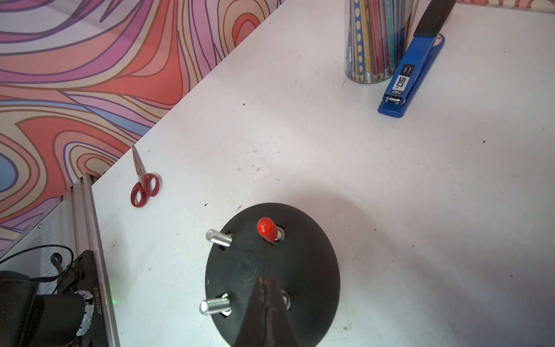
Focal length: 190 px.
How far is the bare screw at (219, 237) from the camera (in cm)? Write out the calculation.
Physical size ≈ 2.0 cm
Opposite edges: (206, 233), (231, 242)
Apparent size = √((231 - 206)² + (242 - 233)²) = 27 px
Distance from the camera = focal length · physical size / apparent size = 190 · 2.0 / 27 = 14.1 cm
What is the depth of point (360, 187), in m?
0.251
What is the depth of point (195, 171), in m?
0.362
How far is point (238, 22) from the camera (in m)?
0.514
